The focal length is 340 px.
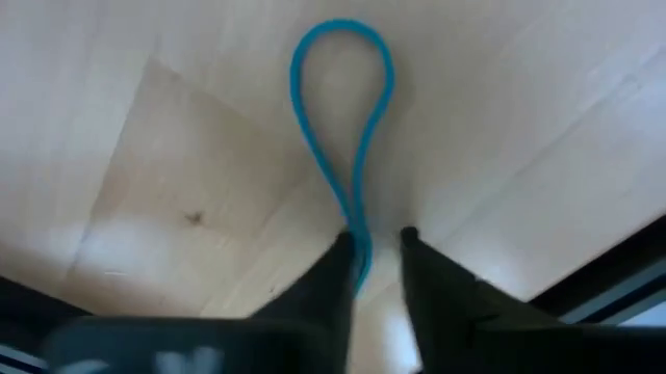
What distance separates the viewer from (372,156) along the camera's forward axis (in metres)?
0.082

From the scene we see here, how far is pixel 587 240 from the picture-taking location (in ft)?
0.298

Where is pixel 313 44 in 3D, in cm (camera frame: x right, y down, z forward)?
(-0.5, -3.1, 7.0)

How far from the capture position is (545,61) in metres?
0.069

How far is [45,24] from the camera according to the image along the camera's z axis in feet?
0.233

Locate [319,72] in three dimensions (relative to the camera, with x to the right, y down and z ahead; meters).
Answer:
(-0.003, -0.026, 0.073)

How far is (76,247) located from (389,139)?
0.333ft

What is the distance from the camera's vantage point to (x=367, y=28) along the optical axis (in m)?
0.068

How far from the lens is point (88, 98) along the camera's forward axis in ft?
0.260

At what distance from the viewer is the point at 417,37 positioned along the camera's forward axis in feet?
0.224

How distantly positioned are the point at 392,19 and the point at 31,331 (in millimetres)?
152

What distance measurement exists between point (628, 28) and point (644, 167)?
0.111 feet

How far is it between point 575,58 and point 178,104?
0.285 feet

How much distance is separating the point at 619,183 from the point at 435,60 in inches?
2.20

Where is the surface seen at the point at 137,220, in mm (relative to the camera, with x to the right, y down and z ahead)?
(-58, 9, 97)

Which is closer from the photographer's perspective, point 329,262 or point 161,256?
point 329,262

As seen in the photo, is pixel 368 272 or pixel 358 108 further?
pixel 368 272

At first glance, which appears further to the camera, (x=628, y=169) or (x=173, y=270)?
(x=173, y=270)

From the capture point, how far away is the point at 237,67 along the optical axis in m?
0.073

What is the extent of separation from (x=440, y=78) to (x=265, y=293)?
0.081 m

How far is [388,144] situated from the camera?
0.264 feet
